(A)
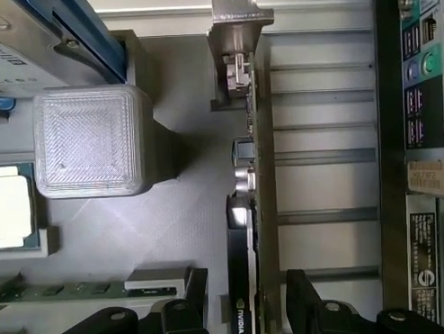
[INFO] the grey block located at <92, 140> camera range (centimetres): 9
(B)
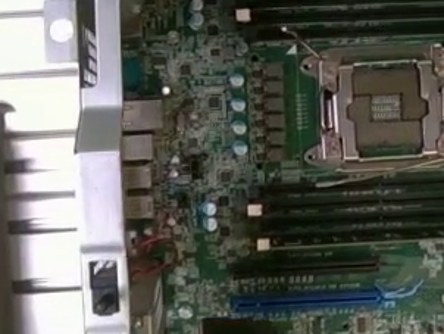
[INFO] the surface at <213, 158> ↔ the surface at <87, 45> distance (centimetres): 15
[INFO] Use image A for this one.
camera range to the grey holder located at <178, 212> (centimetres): 23
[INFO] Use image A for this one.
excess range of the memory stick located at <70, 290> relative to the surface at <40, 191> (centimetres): 13
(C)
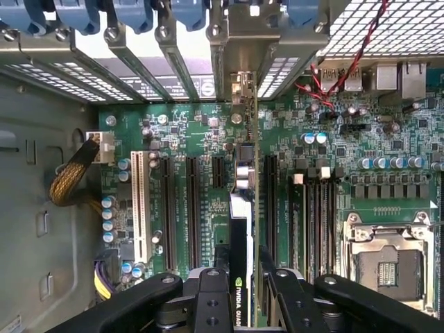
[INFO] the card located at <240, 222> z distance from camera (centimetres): 14
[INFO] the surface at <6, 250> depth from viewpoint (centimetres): 13
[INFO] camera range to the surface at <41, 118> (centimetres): 16
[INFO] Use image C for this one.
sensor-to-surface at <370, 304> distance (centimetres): 9
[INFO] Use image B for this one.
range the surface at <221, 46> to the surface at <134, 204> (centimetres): 11
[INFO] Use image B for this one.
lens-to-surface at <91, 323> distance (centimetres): 21
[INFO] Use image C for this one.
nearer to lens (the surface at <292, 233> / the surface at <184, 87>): surface at <184, 87>
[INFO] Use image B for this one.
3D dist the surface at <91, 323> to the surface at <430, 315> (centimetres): 24
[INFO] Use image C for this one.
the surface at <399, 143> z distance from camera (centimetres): 22
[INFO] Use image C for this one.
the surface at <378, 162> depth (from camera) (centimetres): 21
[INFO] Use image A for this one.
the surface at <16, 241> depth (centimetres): 21
